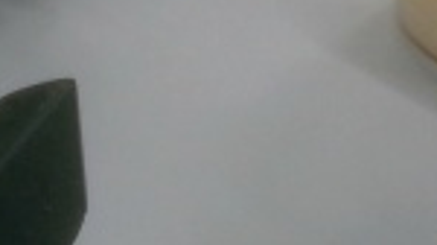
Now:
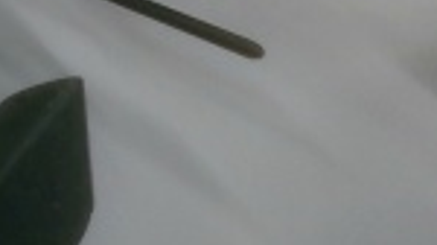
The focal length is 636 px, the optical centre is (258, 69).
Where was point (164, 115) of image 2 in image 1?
[104, 127]
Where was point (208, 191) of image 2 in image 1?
[150, 192]
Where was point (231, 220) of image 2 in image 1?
[173, 215]
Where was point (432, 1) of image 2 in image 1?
out of view
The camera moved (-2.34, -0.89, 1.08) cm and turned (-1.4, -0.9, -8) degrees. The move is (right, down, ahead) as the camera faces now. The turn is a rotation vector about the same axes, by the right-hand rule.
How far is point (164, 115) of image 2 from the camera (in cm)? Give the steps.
Match in image 1: (104, 127)
Lens distortion: small
Without the rotation = (104, 127) rotated by (1.4, 0.9, 8) degrees = (109, 90)
Parallax in x = 109 - 164 = -55 px
Pixels from centre = 109 - 258 = -149 px
Depth = (focal length · move right - pixels from centre · move ahead) / parallax = (636 · (-2.34) - (-149) · 1.08) / (-55) = (-1488.24 - (-160.92)) / (-55) = -1327.32 / (-55) = 24.1 cm
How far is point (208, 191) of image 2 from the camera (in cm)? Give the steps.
Match in image 1: (150, 192)
Lens distortion: small
Without the rotation = (150, 192) rotated by (1.4, 0.9, 8) degrees = (146, 160)
Parallax in x = 146 - 208 = -62 px
Pixels from centre = 146 - 258 = -112 px
Depth = (focal length · move right - pixels from centre · move ahead) / parallax = (636 · (-2.34) - (-112) · 1.08) / (-62) = (-1488.24 - (-120.96)) / (-62) = -1367.28 / (-62) = 22.1 cm
